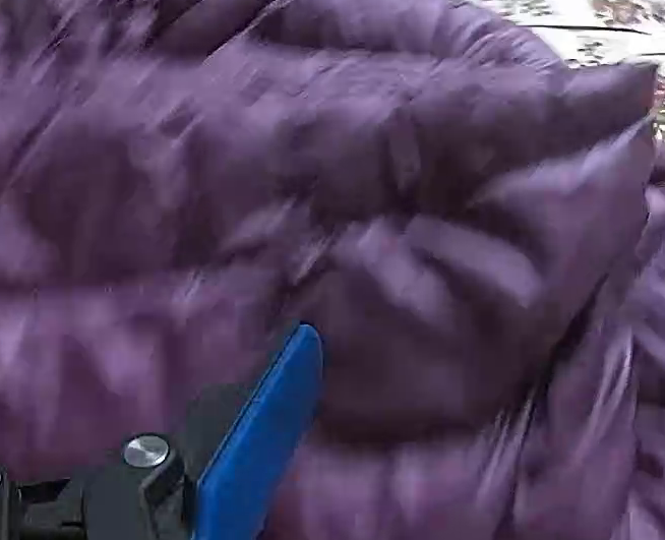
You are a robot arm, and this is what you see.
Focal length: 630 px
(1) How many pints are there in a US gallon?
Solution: There are 8 US pints in a US gallon.
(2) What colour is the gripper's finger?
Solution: The gripper's finger is blue.
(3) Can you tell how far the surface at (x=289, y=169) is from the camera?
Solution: approximately 6.5 in
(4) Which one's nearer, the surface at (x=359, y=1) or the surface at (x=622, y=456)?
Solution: the surface at (x=622, y=456)
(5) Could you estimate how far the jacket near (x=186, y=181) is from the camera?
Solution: approximately 6.6 in
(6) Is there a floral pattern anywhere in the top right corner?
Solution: Yes, on a pale surface.
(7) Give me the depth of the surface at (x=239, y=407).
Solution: approximately 3.7 in
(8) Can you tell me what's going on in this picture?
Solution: A gripper with a blue finger is held over a shiny purple quilted item that looks like a puffer jacket, with a bit of pale floral surface behind it.
